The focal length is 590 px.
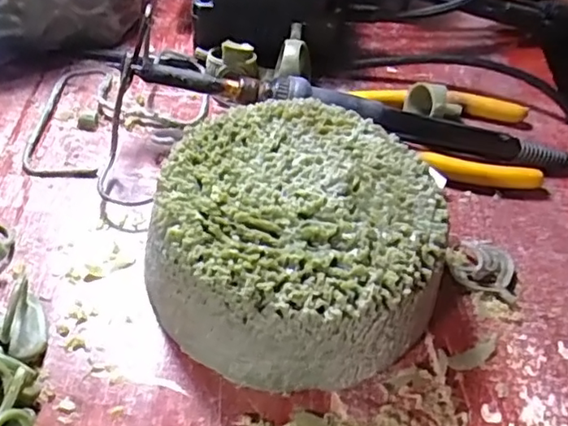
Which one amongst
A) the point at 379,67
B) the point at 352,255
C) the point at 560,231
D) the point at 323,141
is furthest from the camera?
the point at 379,67

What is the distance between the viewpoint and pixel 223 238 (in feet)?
0.619

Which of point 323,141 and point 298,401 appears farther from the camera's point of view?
point 323,141

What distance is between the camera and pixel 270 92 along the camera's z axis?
0.261 meters

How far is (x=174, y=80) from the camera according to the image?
256 millimetres

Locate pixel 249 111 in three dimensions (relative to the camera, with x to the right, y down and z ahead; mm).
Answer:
(-14, -39, 227)

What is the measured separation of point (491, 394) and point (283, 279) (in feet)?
0.291

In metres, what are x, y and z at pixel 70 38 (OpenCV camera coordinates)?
(-0.113, -0.092, 0.304)

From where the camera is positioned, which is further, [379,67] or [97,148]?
[379,67]

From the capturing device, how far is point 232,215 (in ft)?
0.633

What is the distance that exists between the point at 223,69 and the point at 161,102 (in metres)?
0.035

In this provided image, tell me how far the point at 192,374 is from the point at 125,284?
0.044 metres

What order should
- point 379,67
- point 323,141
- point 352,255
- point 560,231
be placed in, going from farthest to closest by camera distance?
point 379,67 → point 560,231 → point 323,141 → point 352,255

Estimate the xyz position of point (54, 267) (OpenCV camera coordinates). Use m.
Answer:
(-0.088, 0.021, 0.224)

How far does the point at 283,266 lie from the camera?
185 mm

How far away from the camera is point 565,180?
28.9cm

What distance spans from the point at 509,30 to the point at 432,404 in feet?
0.839

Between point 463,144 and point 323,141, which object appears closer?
point 323,141

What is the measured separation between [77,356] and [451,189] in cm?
17.5

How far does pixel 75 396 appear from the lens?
19.2 cm

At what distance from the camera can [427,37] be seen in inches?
14.22

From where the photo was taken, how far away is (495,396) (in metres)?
0.212

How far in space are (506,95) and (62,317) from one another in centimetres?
26.3
